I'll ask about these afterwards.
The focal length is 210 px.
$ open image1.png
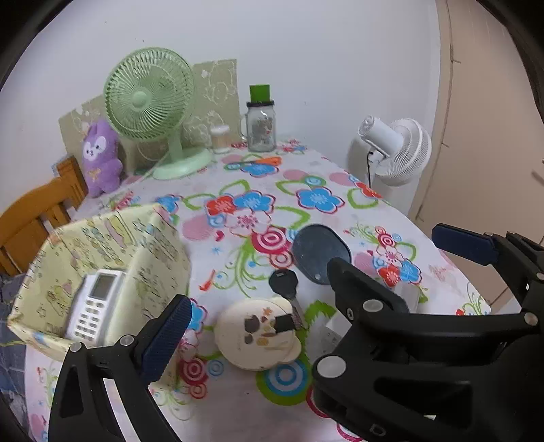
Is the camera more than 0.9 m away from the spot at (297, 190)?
no
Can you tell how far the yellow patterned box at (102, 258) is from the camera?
approx. 0.202 m
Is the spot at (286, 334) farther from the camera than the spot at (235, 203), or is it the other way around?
the spot at (235, 203)
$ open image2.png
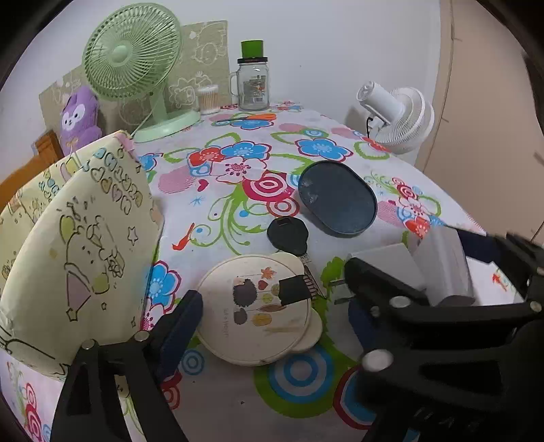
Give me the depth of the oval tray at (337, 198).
approx. 0.165 m
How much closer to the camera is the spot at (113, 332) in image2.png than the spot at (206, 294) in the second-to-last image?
0.134 m
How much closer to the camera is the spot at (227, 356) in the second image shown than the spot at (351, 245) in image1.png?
0.166 m
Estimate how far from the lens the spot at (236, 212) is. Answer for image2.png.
approx. 0.185 m
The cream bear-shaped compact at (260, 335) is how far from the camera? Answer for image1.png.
approx. 0.175 m
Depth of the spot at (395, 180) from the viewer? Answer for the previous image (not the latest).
approx. 0.634 m
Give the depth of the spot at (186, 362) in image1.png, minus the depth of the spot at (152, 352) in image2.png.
0.098 m
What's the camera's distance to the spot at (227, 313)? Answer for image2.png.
approx. 0.115 m
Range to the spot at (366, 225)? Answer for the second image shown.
approx. 0.156 m
